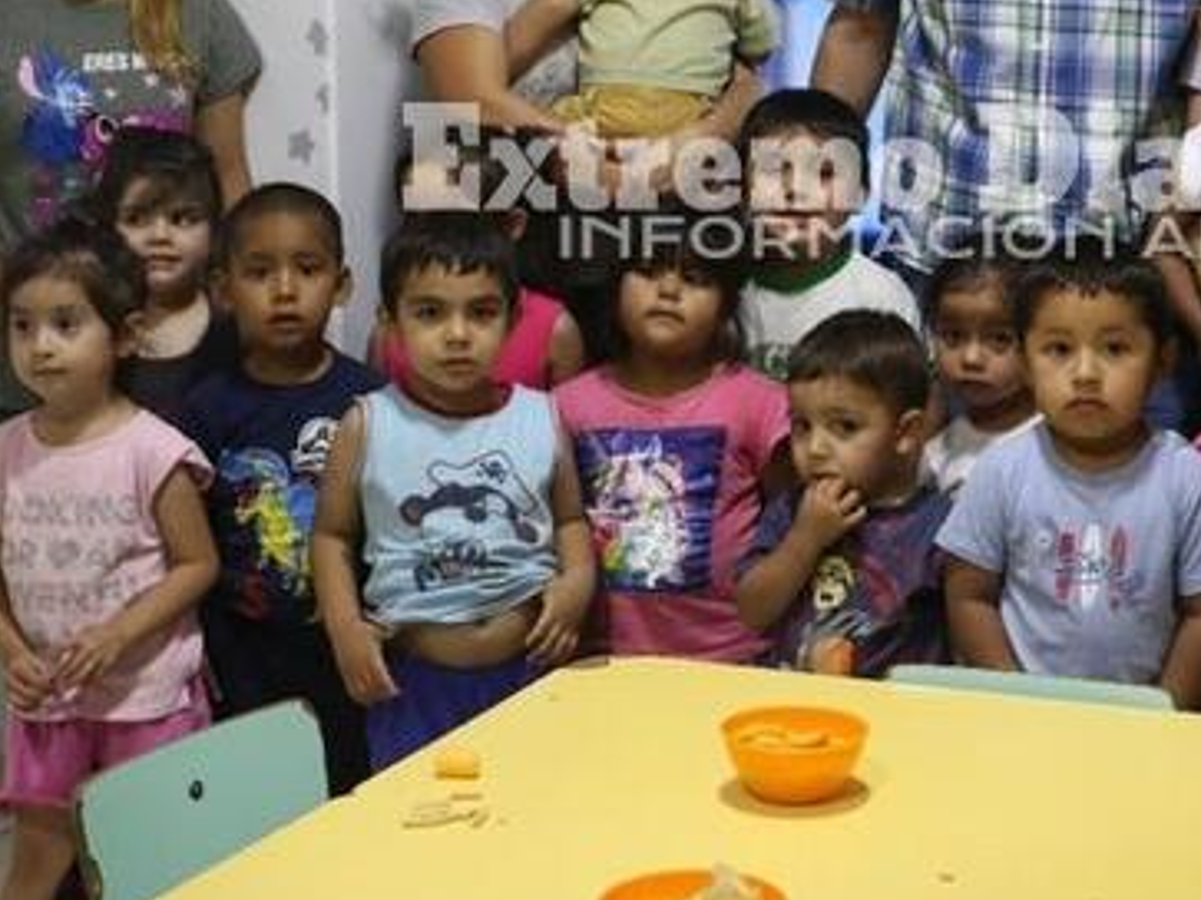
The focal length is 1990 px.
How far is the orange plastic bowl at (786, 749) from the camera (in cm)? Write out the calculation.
Edges: (723, 743), (866, 743)
Actual span ≈ 11.4 cm
Span in pixels = 866 − 723 = 143 px
Depth = focal length × actual span / span in pixels = 1990 × 11.4 / 143 = 158.6 cm
